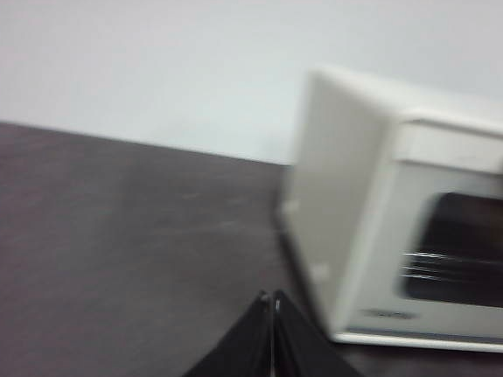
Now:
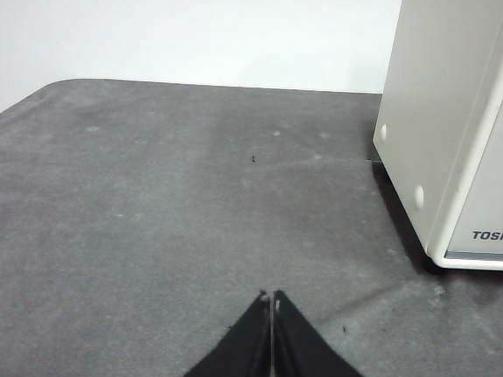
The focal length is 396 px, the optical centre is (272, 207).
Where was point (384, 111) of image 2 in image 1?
[296, 188]
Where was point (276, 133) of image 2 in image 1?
[189, 196]
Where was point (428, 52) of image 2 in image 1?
[333, 149]
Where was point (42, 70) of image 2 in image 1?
out of view
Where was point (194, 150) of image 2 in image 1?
[103, 207]
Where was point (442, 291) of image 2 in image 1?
hidden
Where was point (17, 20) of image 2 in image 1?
out of view
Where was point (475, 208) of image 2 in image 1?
[369, 286]
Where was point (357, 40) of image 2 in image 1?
[267, 118]
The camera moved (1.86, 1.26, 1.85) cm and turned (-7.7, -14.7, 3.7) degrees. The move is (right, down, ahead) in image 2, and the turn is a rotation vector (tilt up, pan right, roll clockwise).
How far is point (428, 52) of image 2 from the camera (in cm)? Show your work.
Match in image 1: (333, 149)
Lens distortion: small
Corrected for the turn = (333, 149) rotated by (7.7, 14.7, -3.7) degrees = (441, 78)
Disparity in y = 78 - 52 = 26 px
Pixels from centre = 78 - 207 = -129 px
Depth = (focal length · move down - pixels from centre · move ahead) / disparity = (396 · 1.26 - (-129) · 1.85) / 26 = (498.96 - (-238.65)) / 26 = 737.61 / 26 = 28.4 cm
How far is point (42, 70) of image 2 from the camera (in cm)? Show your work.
Match in image 1: out of view, so can't triangulate
Depth by eye ≈ 67.3 cm
